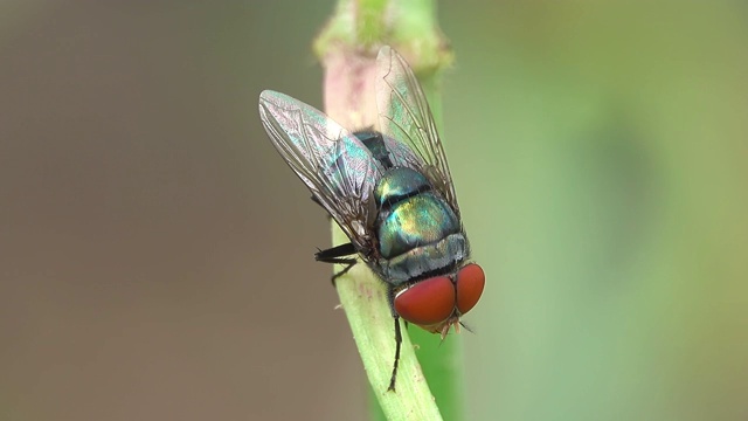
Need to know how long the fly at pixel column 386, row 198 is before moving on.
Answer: 11 mm
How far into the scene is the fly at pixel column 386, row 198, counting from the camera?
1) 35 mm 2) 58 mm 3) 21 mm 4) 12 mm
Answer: 2) 58 mm
